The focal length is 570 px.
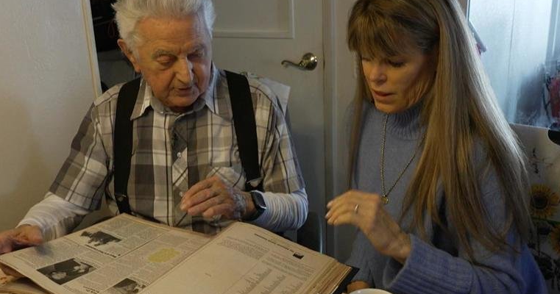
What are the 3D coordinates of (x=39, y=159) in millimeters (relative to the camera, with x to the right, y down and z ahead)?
(-685, 35, 1593)

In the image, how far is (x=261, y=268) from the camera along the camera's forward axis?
1008mm

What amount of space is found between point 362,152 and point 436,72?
0.32m

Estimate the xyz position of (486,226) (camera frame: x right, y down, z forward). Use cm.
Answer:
(37, 14, 102)

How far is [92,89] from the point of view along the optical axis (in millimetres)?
1697

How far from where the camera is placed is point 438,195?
108 centimetres

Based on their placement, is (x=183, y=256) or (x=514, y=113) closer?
(x=183, y=256)

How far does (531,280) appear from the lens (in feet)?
3.60

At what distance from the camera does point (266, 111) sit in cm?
148

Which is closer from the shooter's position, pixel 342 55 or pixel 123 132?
pixel 123 132

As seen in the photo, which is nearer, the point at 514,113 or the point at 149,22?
the point at 149,22

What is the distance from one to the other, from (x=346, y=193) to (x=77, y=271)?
0.52 m

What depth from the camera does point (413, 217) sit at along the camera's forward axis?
1.13 meters

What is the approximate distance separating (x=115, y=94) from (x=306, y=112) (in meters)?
0.95

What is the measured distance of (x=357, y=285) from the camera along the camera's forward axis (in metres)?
1.25

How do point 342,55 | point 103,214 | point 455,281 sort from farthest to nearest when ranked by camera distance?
point 342,55, point 103,214, point 455,281

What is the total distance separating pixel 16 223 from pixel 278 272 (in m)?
0.92

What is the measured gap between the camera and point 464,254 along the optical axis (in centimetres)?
104

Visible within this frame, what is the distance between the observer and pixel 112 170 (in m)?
1.49

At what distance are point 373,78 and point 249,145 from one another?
449mm

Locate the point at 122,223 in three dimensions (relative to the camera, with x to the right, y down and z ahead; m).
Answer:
(-0.36, 0.18, 1.28)

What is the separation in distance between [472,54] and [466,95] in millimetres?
83

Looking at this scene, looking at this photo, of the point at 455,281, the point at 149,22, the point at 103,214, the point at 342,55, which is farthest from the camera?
the point at 342,55
